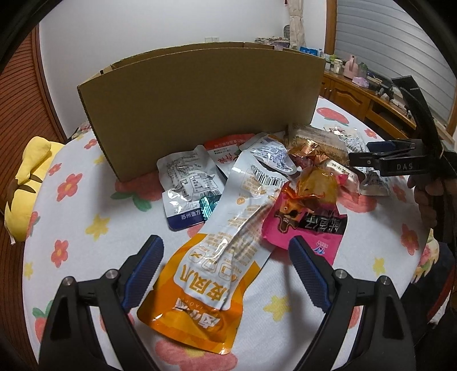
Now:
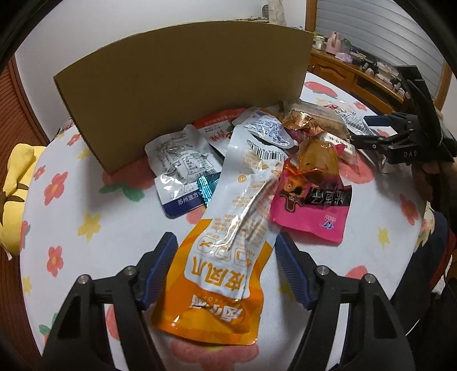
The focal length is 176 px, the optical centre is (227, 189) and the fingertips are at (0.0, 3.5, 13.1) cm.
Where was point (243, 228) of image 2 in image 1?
[233, 246]
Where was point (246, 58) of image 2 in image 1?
[257, 85]
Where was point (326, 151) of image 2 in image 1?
[326, 179]
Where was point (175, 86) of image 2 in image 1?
[190, 108]
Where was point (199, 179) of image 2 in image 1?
[202, 200]
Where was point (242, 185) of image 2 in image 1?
[240, 207]
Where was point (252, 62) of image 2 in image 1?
[264, 89]
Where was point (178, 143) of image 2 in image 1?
[187, 162]
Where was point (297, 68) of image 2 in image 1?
[307, 93]
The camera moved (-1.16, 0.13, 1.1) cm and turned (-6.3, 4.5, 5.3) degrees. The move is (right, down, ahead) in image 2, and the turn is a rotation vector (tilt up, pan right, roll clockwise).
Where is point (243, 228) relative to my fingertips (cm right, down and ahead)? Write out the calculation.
Match in image 1: (233, 246)
Lens distortion: small
Corrected for the turn = (233, 246) rotated by (6.3, -4.5, -5.3) degrees = (223, 225)
Parallax in x = 223 - 243 = -20 px
Pixels from centre = 223 - 227 = -4 px
Depth = (focal length * move right - pixels from centre * move ahead) / parallax = (176 * (-1.16) - (-4) * 1.1) / (-20) = (-204.16 - (-4.4)) / (-20) = -199.76 / (-20) = 10.0 cm
Right of the camera = (x - centre x) * depth / focal length = (243 - 227) * 10.0 / 176 = 0.9 cm
Down from the camera = (y - centre y) * depth / focal length = (228 - 189) * 10.0 / 176 = 2.2 cm
From the fingertips = (right, down, depth) - fingertips = (0.9, 2.2, 10.0) - (0.0, 3.5, 13.1) = (0.9, -1.3, -3.1) cm
If I closed now, would that point be between the fingertips? no
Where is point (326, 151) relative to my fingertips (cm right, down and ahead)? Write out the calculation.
Match in image 1: (326, 179)
Lens distortion: too large to triangulate
Depth: about 12.8 cm
Right of the camera: about 8.3 cm
Down from the camera: about -3.2 cm
From the fingertips = (right, down, depth) - fingertips = (8.3, -3.2, 12.8) - (0.0, 3.5, 13.1) = (8.3, -6.7, -0.3) cm
If I closed now, would that point be between the fingertips? no
